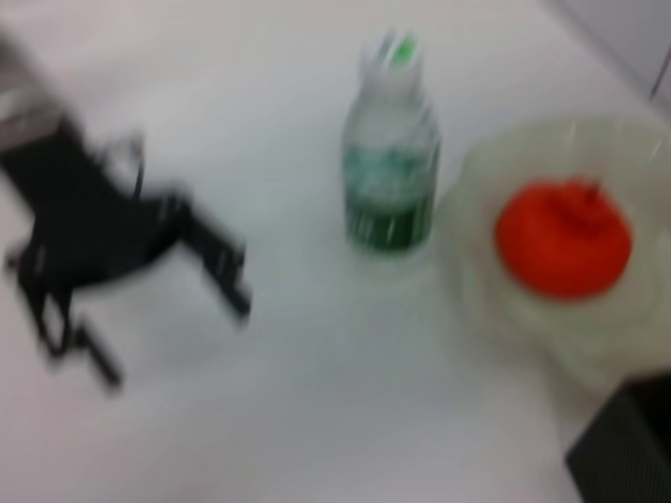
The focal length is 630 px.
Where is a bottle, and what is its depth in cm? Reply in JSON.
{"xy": [392, 136], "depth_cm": 35.4}
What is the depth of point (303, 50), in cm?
58.0
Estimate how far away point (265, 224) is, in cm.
46.5
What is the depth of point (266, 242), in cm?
45.6
